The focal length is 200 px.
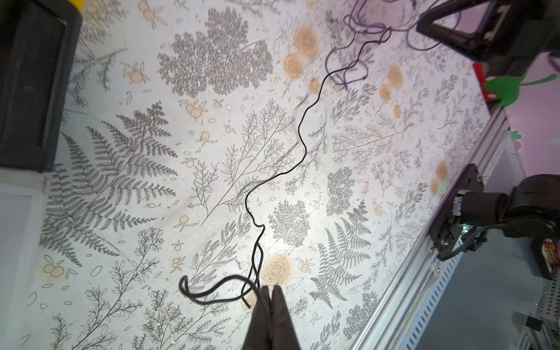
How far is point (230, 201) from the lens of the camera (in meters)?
0.23

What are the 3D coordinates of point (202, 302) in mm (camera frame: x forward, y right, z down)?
(216, -76, 123)

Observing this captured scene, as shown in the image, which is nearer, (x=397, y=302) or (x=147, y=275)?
(x=147, y=275)

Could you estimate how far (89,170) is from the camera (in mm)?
178

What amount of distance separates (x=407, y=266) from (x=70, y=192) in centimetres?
47.8

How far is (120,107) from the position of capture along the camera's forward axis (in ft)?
0.61

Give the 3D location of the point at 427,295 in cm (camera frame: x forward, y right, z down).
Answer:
(37.1, 29.7, 19.9)

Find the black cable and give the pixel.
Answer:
[298,128]

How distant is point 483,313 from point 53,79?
0.80m

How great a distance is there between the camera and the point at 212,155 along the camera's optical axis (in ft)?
0.72

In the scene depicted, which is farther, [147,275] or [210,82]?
[210,82]

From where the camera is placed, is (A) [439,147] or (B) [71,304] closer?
(B) [71,304]

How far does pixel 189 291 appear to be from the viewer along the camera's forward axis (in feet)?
0.69

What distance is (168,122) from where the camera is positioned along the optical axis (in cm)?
20.3

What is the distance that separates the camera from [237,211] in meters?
0.23

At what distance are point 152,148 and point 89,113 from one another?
0.186ft

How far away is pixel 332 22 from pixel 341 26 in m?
0.02

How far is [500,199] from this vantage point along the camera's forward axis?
34.2 centimetres
